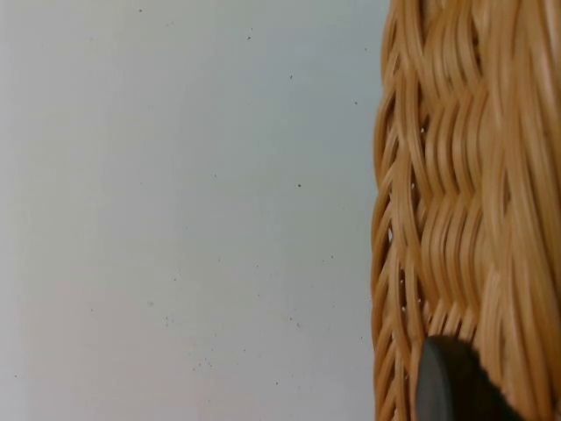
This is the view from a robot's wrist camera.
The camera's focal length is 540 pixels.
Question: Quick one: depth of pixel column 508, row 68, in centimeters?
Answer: 10.0 centimeters.

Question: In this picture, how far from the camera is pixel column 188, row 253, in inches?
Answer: 11.6 inches.

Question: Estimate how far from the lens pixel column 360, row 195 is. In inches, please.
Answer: 13.0 inches.

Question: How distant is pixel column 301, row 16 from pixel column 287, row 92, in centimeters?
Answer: 4.8 centimeters.

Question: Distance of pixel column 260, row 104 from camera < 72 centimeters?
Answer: Yes.

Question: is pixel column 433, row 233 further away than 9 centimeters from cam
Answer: Yes.

